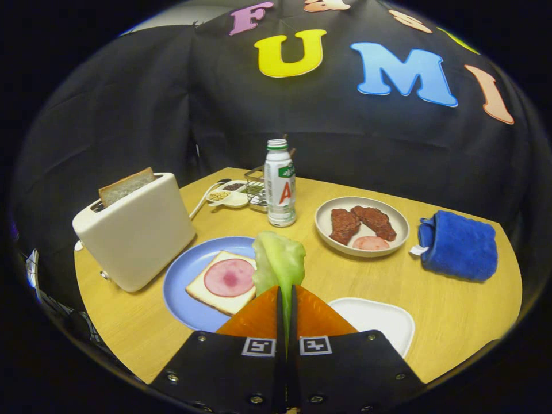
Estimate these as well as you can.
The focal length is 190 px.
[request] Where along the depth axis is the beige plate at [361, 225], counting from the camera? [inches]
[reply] Roughly 14.6 in.
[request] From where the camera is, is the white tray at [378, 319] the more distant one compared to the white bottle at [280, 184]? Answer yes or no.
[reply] No
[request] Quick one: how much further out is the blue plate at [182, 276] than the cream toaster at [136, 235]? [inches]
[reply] 1.4 in, approximately.
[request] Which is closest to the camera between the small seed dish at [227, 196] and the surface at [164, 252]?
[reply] Looks like the surface at [164, 252].
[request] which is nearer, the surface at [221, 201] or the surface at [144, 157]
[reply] The surface at [221, 201], by the look of it.
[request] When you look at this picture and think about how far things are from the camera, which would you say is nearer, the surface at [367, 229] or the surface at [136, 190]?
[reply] It's the surface at [136, 190].
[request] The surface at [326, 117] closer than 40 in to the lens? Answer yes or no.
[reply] Yes
